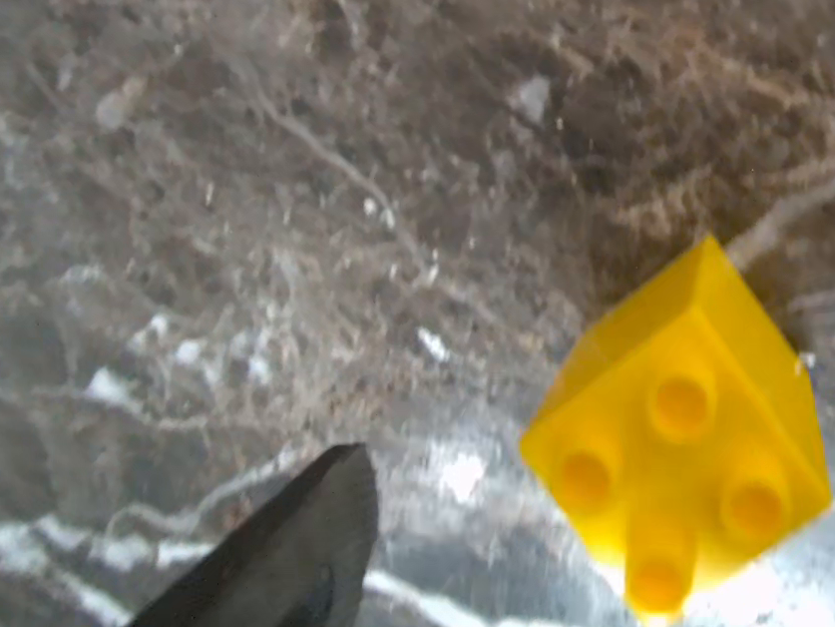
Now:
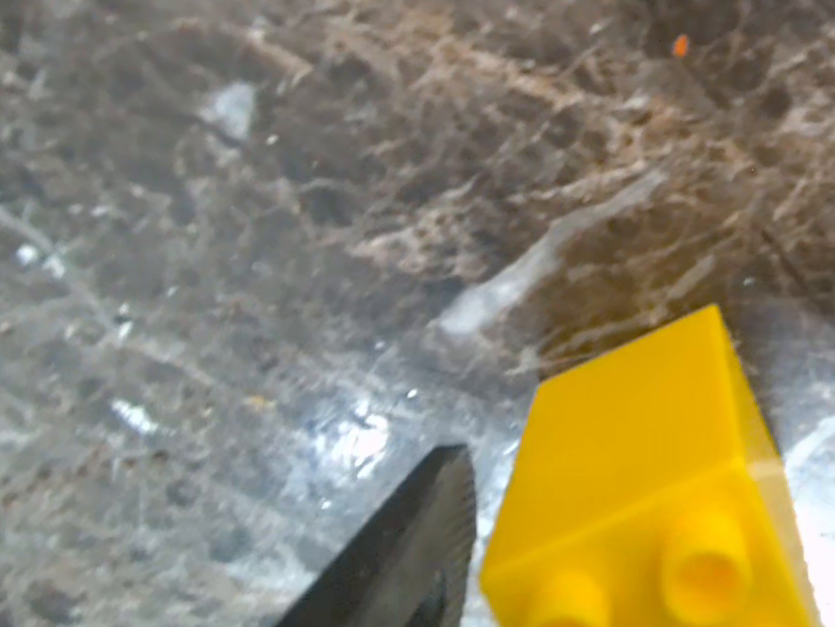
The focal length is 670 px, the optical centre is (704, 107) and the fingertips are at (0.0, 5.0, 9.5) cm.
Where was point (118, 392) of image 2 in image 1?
[423, 323]
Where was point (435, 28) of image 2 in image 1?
[692, 37]
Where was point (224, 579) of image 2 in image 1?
[488, 492]
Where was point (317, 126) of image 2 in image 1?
[595, 114]
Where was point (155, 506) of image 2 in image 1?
[441, 422]
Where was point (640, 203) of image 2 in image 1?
out of view
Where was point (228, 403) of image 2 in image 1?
[506, 339]
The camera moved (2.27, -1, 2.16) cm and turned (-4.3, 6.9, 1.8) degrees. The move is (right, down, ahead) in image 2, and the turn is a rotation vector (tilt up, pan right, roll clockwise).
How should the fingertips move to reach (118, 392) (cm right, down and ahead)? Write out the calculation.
Same point in image 1: (423, 323)
Lens distortion: small
Corrected for the turn = (423, 323) rotated by (4.3, -6.9, -1.8) degrees = (337, 290)
Parallax in x = 337 - 118 = 219 px
Pixels from centre = 337 - 704 = -367 px
Depth = (focal length × move right - pixels from centre × move ahead) / parallax = (670 × 2.27 - (-367) × 2.16) / 219 = (1520.9 - (-792.72)) / 219 = 2313.62 / 219 = 10.6 cm
Right of the camera ≈ -9.3 cm
Down from the camera ≈ 4.2 cm
From the fingertips = (right, down, depth) - fingertips = (-9.3, 4.2, 10.6) - (0.0, 5.0, 9.5) = (-9.3, -0.8, 1.1) cm
Between the fingers? no
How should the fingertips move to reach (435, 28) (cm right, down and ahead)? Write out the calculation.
Same point in image 1: (692, 37)
Lens distortion: small
Corrected for the turn = (692, 37) rotated by (4.3, -6.9, -1.8) degrees = (607, -14)
Parallax in x = 607 - 435 = 172 px
Pixels from centre = 607 - 704 = -97 px
Depth = (focal length × move right - pixels from centre × move ahead) / parallax = (670 × 2.27 - (-97) × 2.16) / 172 = (1520.9 - (-209.52)) / 172 = 1730.42 / 172 = 10.1 cm
Right of the camera = (x - centre x) × depth / focal length = (435 - 704) × 10.1 / 670 = -4.1 cm
Down from the camera = (y - centre y) × depth / focal length = (28 - 107) × 10.1 / 670 = -1.2 cm
From the fingertips = (right, down, depth) - fingertips = (-4.1, -1.2, 10.1) - (0.0, 5.0, 9.5) = (-4.1, -6.2, 0.6) cm
Between the fingers? no
